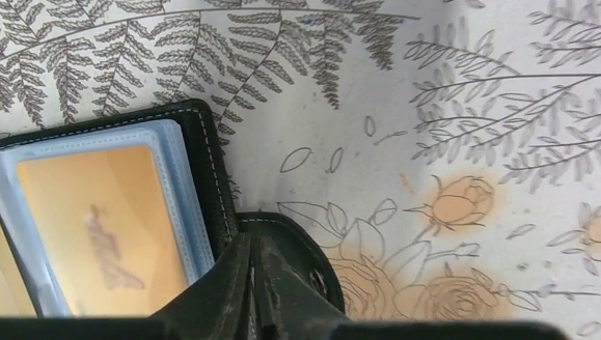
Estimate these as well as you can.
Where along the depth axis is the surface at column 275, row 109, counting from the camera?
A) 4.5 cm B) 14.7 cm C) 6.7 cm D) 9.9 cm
B)

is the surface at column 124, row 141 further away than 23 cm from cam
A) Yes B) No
B)

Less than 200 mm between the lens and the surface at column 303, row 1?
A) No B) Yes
B)

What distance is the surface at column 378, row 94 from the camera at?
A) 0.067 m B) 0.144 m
B)

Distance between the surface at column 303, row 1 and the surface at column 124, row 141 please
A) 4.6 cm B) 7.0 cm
B)

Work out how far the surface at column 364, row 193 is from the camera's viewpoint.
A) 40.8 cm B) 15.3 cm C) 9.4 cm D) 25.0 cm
B)

